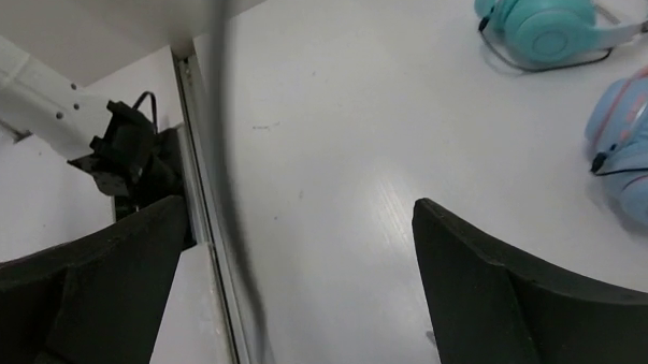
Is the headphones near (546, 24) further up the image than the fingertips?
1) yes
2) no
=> 1
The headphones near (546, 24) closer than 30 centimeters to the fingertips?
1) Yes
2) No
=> 2
